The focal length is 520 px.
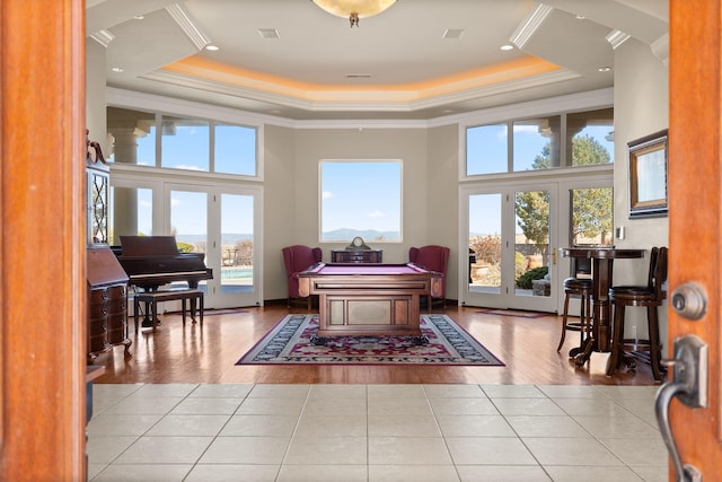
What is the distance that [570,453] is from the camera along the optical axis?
2.97 m

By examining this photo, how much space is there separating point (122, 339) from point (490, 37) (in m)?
5.76

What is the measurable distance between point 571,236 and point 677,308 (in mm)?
8171

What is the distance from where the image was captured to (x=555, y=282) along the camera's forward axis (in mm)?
8625

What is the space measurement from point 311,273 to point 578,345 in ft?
10.6

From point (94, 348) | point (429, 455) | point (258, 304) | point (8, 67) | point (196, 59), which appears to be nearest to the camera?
point (8, 67)

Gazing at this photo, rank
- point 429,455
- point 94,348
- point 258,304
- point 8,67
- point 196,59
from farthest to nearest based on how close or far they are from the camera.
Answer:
point 258,304 → point 196,59 → point 94,348 → point 429,455 → point 8,67

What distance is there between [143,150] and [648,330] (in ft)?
24.9

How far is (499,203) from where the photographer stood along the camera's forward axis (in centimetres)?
929

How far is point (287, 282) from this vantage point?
32.9 feet

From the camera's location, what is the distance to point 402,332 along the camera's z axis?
6137 mm

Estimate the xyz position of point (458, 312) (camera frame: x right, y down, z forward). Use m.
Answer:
(1.68, 1.22, 8.95)

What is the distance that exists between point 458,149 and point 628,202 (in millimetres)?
4470

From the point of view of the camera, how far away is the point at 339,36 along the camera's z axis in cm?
686

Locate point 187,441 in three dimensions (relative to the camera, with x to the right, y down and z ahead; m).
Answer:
(-1.05, 1.21, 3.14)

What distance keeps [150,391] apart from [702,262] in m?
4.25

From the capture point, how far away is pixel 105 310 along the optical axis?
16.4ft

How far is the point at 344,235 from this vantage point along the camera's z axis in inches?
399

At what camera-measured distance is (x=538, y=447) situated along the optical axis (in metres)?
3.06

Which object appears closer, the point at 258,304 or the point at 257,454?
the point at 257,454

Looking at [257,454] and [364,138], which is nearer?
[257,454]

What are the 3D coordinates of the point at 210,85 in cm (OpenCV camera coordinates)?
(-236, -244, 816)

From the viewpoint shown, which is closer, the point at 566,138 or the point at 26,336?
the point at 26,336
